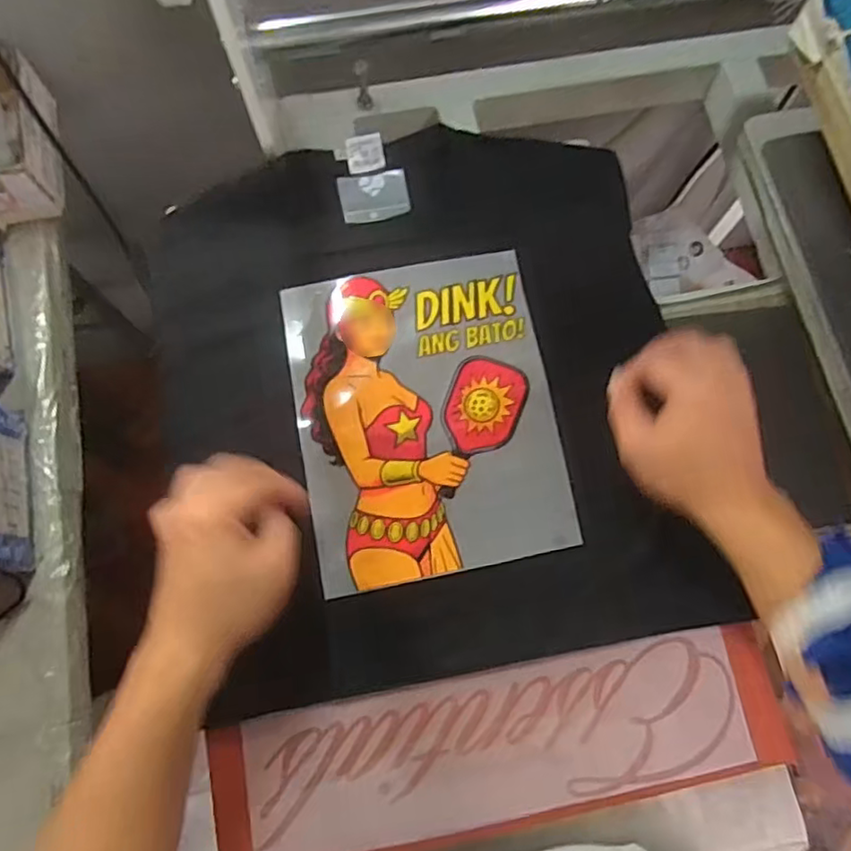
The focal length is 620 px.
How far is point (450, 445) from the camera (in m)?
0.48
